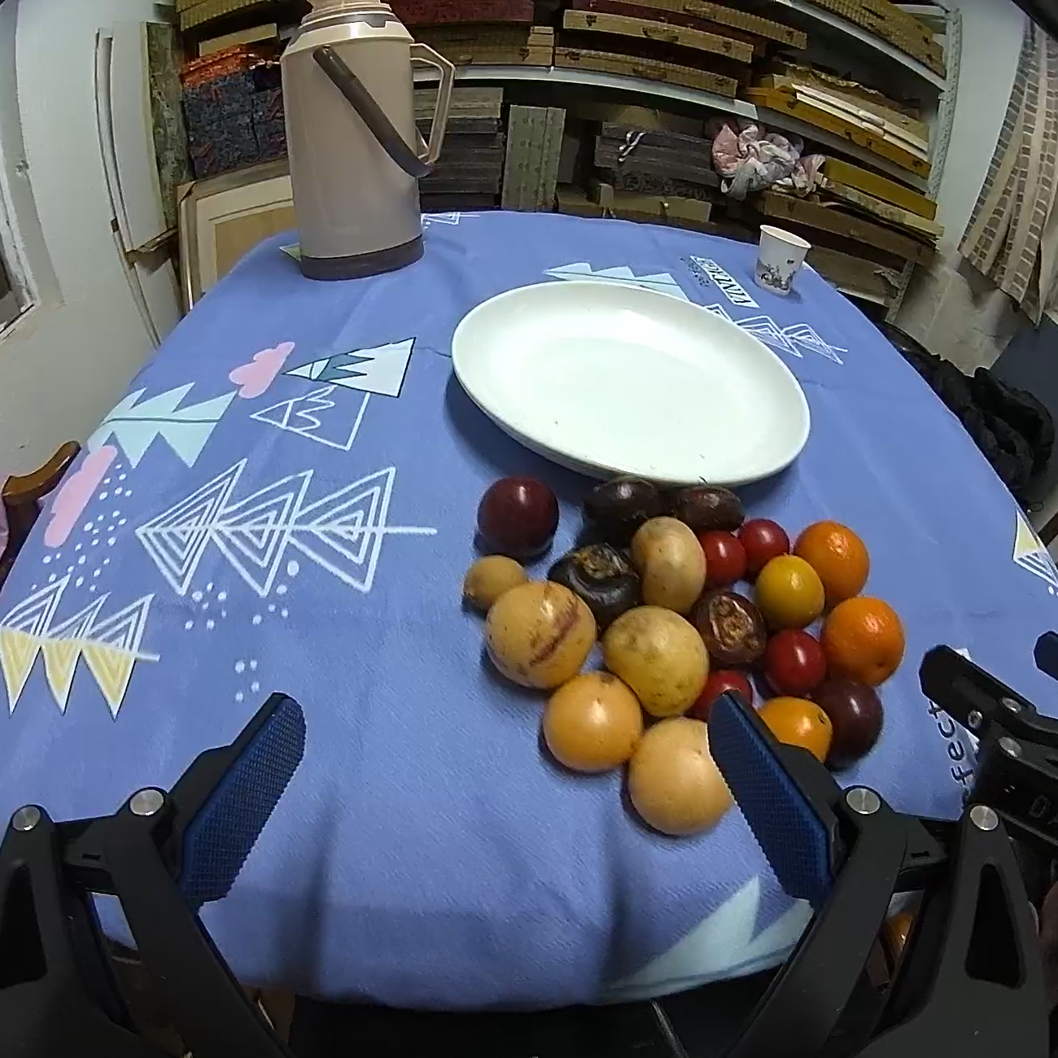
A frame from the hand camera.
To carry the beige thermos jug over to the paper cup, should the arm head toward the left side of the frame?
no

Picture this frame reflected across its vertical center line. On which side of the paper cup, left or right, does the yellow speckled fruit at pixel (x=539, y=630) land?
right

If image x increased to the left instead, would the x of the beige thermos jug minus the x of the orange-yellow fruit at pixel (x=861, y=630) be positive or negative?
positive

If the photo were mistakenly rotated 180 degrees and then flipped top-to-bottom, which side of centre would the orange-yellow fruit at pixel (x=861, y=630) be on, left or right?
left

